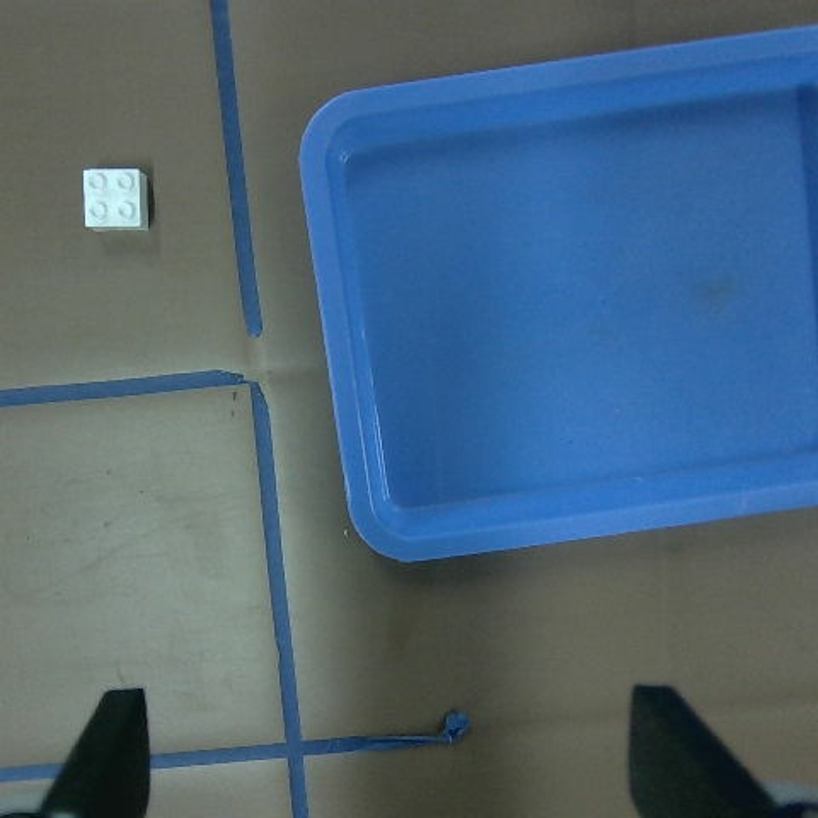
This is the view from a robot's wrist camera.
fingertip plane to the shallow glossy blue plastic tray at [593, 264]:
32.5 centimetres
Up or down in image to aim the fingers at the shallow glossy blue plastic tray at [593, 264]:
Up
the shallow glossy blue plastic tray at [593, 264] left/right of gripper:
Right
